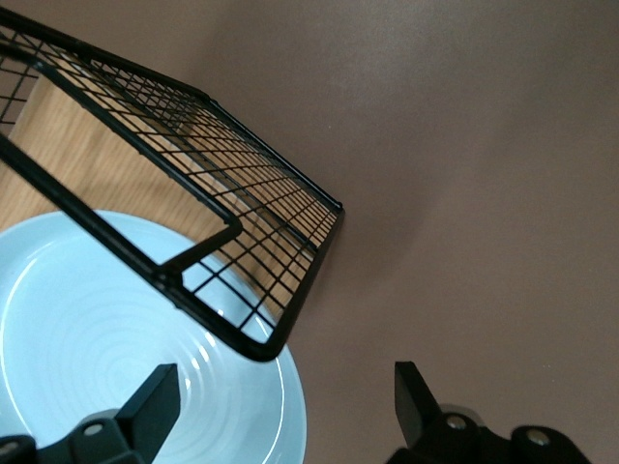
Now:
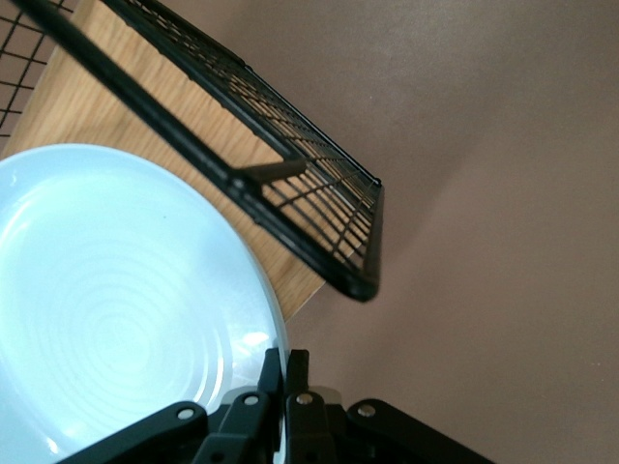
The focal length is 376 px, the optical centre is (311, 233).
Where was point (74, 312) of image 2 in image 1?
[50, 350]
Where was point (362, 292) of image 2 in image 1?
[263, 355]
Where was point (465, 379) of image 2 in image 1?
[431, 386]
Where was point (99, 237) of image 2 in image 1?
[70, 280]
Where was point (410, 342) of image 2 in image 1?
[378, 353]
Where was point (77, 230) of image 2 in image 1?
[49, 275]
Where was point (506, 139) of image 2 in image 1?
[455, 163]
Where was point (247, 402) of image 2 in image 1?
on the gripper
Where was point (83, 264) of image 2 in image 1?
[56, 305]
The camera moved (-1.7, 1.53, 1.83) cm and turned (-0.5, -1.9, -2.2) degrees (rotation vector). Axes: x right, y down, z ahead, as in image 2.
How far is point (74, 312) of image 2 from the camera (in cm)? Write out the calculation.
In image 1: (50, 350)
Lens distortion: small
Corrected for the turn = (50, 350) rotated by (0.5, 1.9, 2.2) degrees = (65, 334)
Disparity in y = 334 - 312 = 22 px
Pixels from centre = 334 - 233 = 101 px
Depth = (focal length × move down - pixels from centre × move ahead) / disparity = (376 × 1.53 - 101 × 1.83) / 22 = (575.28 - 184.83) / 22 = 390.45 / 22 = 17.7 cm
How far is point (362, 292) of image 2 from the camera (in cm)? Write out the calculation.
In image 1: (263, 355)
Lens distortion: small
Corrected for the turn = (263, 355) rotated by (0.5, 1.9, 2.2) degrees = (271, 349)
Disparity in x = 271 - 362 = -91 px
Pixels from centre = 271 - 311 = -40 px
Depth = (focal length × move right - pixels from centre × move ahead) / disparity = (376 × (-1.7) - (-40) × 1.83) / (-91) = (-639.2 - (-73.2)) / (-91) = -566 / (-91) = 6.2 cm
